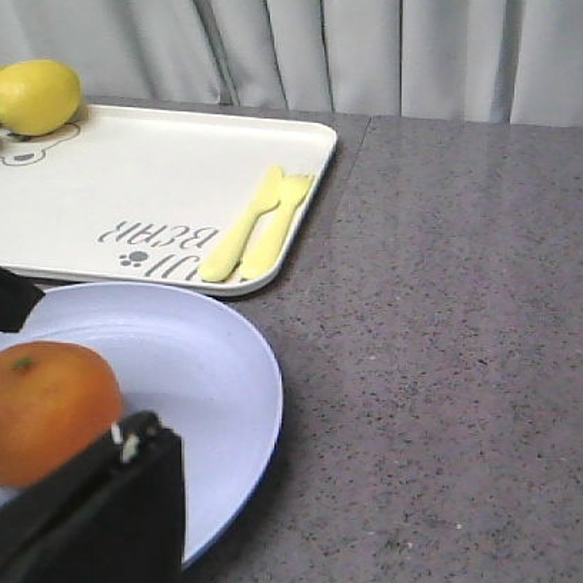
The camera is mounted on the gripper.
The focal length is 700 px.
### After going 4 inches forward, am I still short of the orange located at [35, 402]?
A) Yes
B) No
A) Yes

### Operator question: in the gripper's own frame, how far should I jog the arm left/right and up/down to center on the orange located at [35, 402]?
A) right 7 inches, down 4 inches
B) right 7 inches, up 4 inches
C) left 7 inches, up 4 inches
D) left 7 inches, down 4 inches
D) left 7 inches, down 4 inches

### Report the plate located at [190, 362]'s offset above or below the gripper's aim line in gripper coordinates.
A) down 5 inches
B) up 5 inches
A) down 5 inches

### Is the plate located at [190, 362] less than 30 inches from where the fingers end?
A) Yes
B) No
A) Yes

